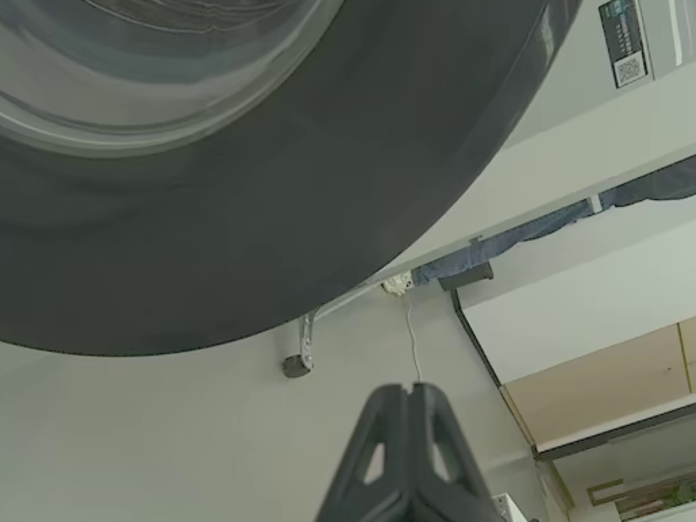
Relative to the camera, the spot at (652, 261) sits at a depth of 3.99 m.
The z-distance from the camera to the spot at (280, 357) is 1.46 m.
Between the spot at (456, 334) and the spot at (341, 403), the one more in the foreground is the spot at (341, 403).
